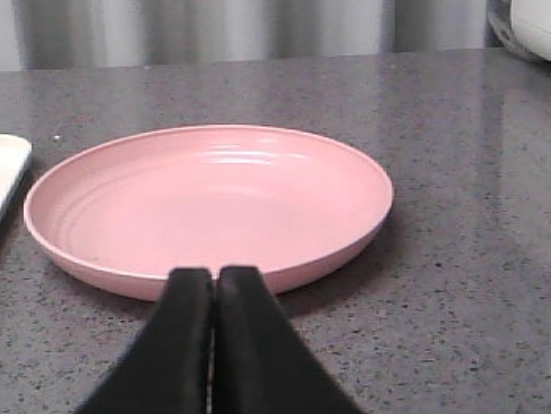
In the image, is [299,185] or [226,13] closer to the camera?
[299,185]

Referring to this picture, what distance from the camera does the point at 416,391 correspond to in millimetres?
315

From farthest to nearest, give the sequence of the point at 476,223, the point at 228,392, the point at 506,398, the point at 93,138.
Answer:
the point at 93,138 > the point at 476,223 > the point at 506,398 > the point at 228,392

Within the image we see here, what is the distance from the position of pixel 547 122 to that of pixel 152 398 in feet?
1.810

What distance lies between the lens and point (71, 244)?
405mm

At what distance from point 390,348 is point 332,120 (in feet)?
0.950

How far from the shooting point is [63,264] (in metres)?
0.359

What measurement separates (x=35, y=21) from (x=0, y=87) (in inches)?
3.64

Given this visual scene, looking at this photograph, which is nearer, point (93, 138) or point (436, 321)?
point (436, 321)

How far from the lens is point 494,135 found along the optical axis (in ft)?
1.853

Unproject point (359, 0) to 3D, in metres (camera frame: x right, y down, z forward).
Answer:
(0.084, -0.205, 0.775)

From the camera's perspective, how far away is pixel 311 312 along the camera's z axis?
36.3 cm

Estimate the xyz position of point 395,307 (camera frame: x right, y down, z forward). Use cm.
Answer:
(5.4, 4.5, 36.7)

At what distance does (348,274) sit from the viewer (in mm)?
392

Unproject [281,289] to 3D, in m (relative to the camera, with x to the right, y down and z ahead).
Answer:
(0.003, 0.037, 0.355)

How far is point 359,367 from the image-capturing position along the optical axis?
328 millimetres

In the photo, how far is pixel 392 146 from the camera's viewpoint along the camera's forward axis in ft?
1.804

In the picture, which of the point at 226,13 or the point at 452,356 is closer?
the point at 452,356

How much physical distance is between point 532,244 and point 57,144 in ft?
1.079

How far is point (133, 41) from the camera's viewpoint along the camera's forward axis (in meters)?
0.767

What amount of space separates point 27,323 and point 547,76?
50.5 centimetres

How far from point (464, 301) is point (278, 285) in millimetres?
87

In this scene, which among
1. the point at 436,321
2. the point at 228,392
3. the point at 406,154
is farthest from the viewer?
the point at 406,154
